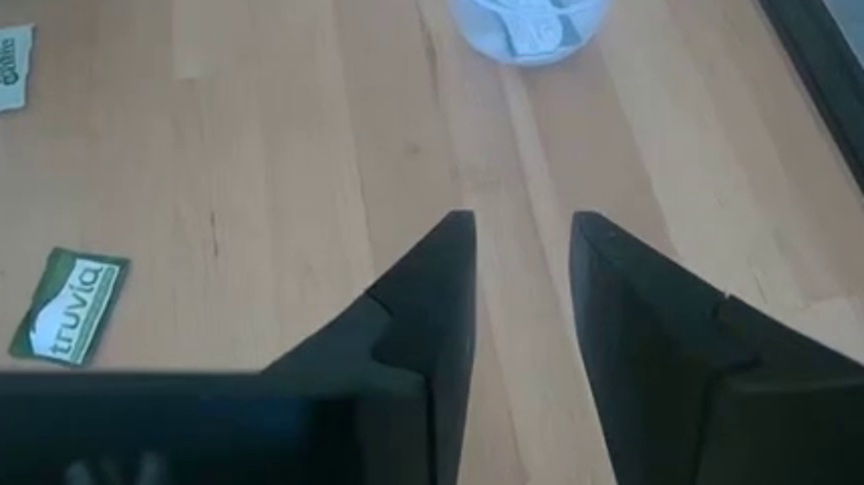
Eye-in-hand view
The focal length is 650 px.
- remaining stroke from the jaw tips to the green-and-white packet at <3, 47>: 27.5 cm
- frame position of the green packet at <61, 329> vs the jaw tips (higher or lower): lower
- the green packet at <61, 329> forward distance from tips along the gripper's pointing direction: 15.3 cm
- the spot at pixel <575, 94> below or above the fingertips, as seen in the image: above
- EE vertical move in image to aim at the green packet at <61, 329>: down
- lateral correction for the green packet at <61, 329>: left
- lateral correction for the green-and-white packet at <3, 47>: 27.4 cm left
